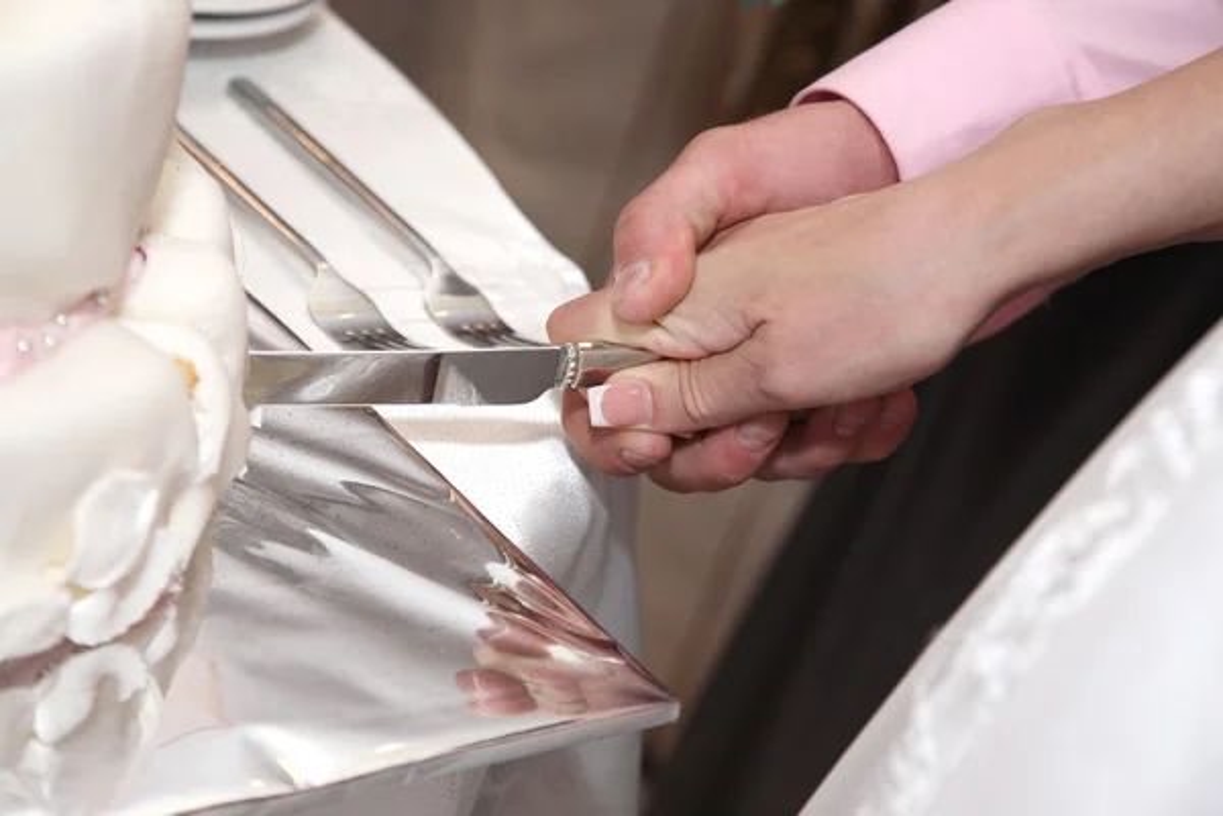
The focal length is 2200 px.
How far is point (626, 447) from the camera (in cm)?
73.6
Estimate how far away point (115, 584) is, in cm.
56.3
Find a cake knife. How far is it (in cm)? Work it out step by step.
Pixel: (431, 376)
Edges: (247, 384), (655, 360)
Span in the image = sqrt((655 - 247)^2 + (384 - 360)^2) = 409 px
Physical span: about 12.5 cm
Depth = focal length * physical span / span in the image = 2200 * 12.5 / 409 = 67.2 cm
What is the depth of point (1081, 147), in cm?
67.5
